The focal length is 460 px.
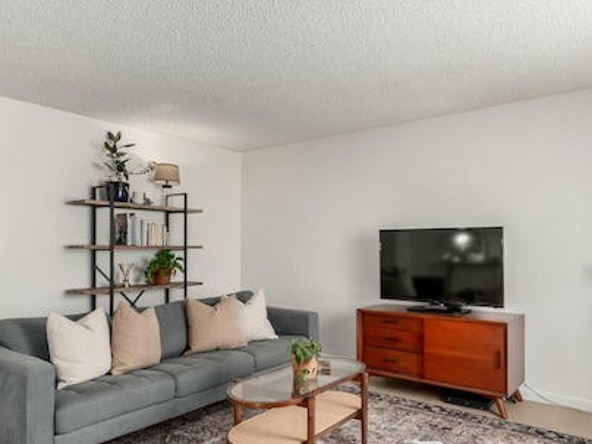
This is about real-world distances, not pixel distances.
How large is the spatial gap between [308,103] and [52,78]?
1.89m

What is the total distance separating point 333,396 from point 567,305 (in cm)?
201

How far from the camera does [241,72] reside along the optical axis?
3265 millimetres

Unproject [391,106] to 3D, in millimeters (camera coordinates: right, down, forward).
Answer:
(839, -993, 3962)

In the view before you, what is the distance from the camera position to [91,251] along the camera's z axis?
14.6 ft

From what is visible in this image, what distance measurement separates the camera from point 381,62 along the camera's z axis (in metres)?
3.03

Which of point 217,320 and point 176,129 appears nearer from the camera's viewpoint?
point 217,320

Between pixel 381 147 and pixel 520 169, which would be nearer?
pixel 520 169

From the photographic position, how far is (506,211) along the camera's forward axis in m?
3.80

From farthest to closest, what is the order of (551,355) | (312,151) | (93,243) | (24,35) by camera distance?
(312,151)
(93,243)
(551,355)
(24,35)

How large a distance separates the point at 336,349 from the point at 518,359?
6.33 feet

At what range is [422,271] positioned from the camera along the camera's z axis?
3.96m

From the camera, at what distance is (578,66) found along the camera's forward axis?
3017 millimetres

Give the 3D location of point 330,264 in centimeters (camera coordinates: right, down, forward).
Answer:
(38, 46, 493)

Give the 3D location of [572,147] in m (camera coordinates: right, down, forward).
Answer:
(2.18, -0.59, 3.50)

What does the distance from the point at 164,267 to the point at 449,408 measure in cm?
297

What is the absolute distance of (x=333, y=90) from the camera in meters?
3.58

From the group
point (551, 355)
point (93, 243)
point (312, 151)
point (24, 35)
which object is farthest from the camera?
point (312, 151)

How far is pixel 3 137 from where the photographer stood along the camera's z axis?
3.94m

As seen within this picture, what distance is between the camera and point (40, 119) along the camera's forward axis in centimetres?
416

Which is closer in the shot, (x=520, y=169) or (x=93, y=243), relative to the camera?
(x=520, y=169)

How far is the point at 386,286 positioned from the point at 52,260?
9.74 feet

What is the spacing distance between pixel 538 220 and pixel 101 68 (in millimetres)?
3463
